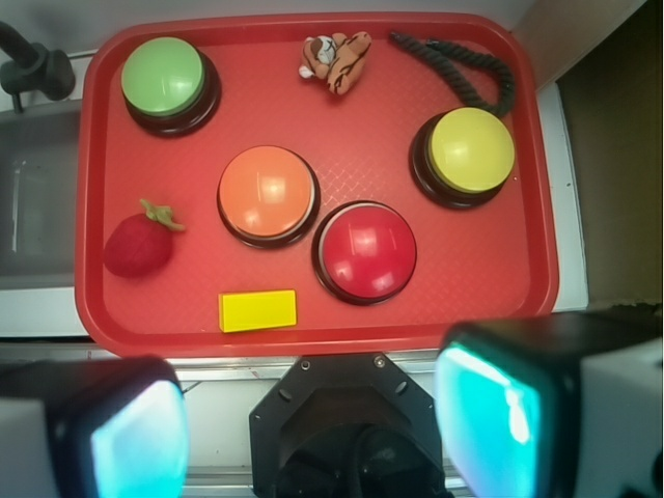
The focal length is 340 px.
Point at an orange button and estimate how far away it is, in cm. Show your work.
Pixel: (268, 192)
Opposite edges: (268, 146), (268, 246)
Size in the image = 246 - 146 = 100 px
Real size ≈ 7.8 cm
Depth = focal length · real size / size in the image = 340 · 7.8 / 100 = 26.5 cm
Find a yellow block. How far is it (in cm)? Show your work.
Pixel: (257, 310)
Opposite edges: (218, 313), (296, 309)
Size in the image = √((296 - 218)² + (313 - 309)²) = 78 px
Real size ≈ 6.3 cm
Depth = focal length · real size / size in the image = 340 · 6.3 / 78 = 27.5 cm
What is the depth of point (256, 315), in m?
0.275
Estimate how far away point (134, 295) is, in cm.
28.9
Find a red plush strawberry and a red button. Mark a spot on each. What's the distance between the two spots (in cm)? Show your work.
Red plush strawberry: pixel (138, 245), depth ≈ 26.0 cm
Red button: pixel (365, 249), depth ≈ 26.9 cm
Offset in the image plane ≈ 17.6 cm
Depth offset = 26.9 - 26.0 = 0.9 cm
Distance = √(offset in the image plane² + depth offset²) = √(17.6² + 0.9²) = 17.6 cm
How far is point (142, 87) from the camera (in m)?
0.270
